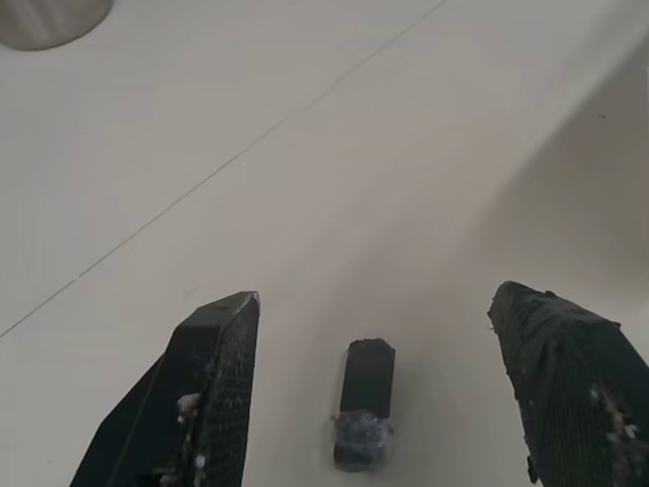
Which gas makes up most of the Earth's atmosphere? Nitrogen
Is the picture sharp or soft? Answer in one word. Soft
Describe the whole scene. Two worn, dark gripper fingers reach in from the bottom of the view over a pale surface, with a small dark block-like piece lying between them. A thin line runs diagonally across the surface, and part of a metallic-looking object shows in the top left corner. A soft shadow falls along the right side.
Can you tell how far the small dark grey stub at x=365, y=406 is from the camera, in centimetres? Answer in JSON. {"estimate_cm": 14.8}
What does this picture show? A small dark object with a cloudy, translucent-looking end lies on a pale surface between two dark gripper fingers.
